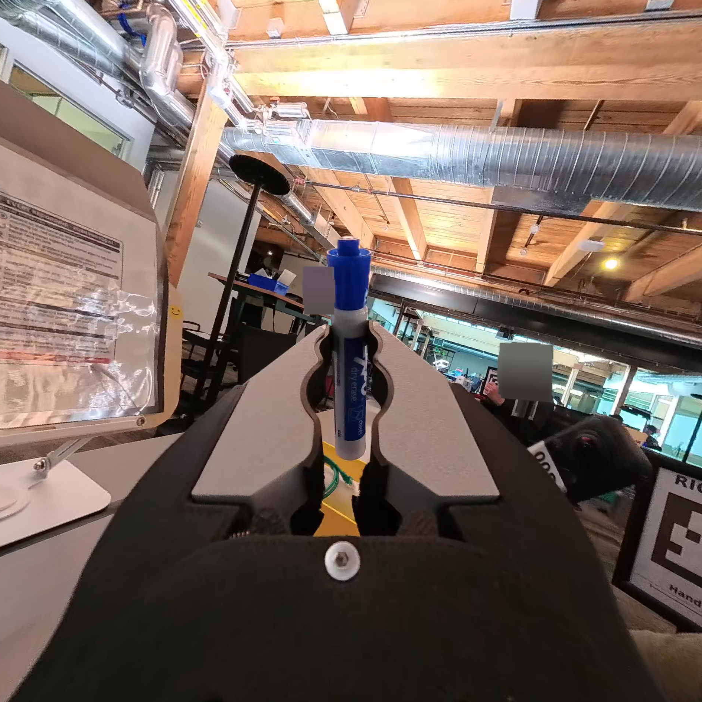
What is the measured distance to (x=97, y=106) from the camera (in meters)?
2.98

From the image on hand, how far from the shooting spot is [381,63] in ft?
6.90

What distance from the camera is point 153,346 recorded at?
1.504 ft

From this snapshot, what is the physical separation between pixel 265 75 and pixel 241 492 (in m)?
3.41

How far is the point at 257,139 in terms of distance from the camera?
302.6 cm

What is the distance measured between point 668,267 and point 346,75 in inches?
193.41

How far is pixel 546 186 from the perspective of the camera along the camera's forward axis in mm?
2234

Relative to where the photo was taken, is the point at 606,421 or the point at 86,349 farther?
the point at 86,349

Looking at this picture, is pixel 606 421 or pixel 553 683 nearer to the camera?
pixel 553 683

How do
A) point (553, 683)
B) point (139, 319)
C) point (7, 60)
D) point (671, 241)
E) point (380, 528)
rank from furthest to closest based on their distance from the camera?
point (671, 241), point (7, 60), point (139, 319), point (380, 528), point (553, 683)

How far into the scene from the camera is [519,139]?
2.10 m

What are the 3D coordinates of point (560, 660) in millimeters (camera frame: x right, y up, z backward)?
(28, -42, -40)

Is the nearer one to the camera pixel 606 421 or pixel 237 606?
pixel 237 606

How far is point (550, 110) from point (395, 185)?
172.2 centimetres

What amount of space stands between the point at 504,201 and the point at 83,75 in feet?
13.25

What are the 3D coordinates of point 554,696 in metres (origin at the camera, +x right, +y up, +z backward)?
(0.026, -0.043, -0.037)

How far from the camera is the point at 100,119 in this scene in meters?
3.05

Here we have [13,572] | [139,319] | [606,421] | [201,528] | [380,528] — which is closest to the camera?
[201,528]

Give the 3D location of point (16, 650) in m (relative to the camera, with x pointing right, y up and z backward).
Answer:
(-0.283, -0.254, -0.252)

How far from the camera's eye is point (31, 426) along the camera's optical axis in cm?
32.2

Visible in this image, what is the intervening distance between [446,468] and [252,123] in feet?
11.43

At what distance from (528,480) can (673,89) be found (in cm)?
273.4

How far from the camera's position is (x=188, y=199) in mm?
2743
